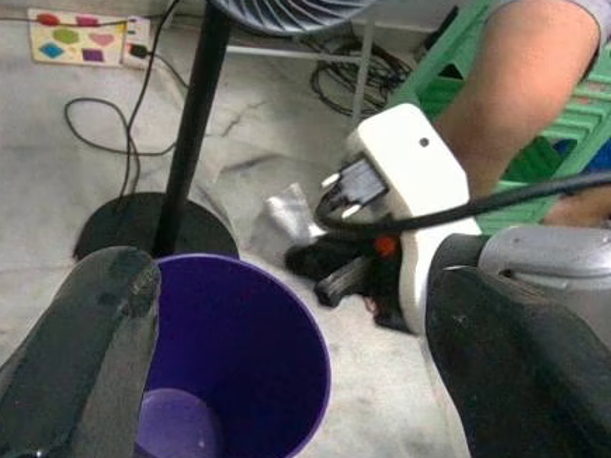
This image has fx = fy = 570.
How far apart are the point at (527,6) and the point at (99,403) in real space, point to point in centimeters? A rough figure will do. Reply in plain English. -> The point at (527,6) and the point at (99,403) sit about 87 cm from each other.
How far apart, point to point, are the point at (173,387) and the point at (566,281) in centimeters? A rough figure will do. Reply in plain English. -> A string stretched from the point at (173,387) to the point at (566,281) would measure 72 cm.
What's the z-distance of the point at (173,387) from the camera in centimeters? A rough figure will do. Reply in plain English. -> In this image, the depth of the point at (173,387) is roughly 86 cm.
